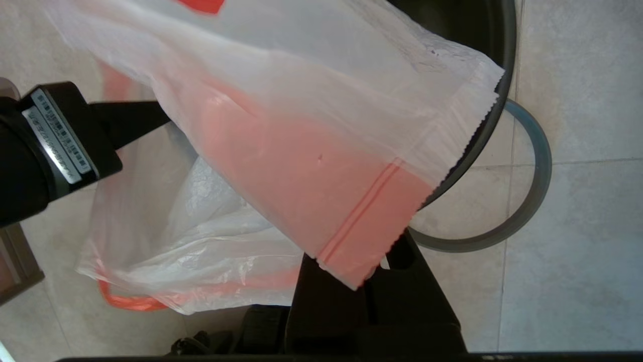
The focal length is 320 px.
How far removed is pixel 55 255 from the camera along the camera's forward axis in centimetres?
64.7

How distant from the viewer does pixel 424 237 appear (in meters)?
0.53

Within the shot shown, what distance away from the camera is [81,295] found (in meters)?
0.67

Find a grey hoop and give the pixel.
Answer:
(532, 200)

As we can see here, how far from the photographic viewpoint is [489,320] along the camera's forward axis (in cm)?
55.7

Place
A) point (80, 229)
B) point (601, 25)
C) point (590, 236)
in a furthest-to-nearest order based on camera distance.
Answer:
point (80, 229) → point (590, 236) → point (601, 25)

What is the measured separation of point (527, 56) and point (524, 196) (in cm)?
20.1

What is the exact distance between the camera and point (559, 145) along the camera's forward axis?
1.503ft

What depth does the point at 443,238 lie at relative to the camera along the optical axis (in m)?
0.53

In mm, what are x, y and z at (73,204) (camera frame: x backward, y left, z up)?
(-609, 473, -45)

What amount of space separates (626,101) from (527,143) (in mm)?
128

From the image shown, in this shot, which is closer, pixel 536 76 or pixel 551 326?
pixel 536 76

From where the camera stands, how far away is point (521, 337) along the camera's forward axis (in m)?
0.56

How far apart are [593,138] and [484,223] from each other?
188 mm

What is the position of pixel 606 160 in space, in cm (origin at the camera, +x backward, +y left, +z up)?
(-45.5, -40.3, 3.0)

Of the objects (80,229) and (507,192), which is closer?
(507,192)

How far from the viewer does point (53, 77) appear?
1.756 ft

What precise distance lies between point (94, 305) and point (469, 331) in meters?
0.75
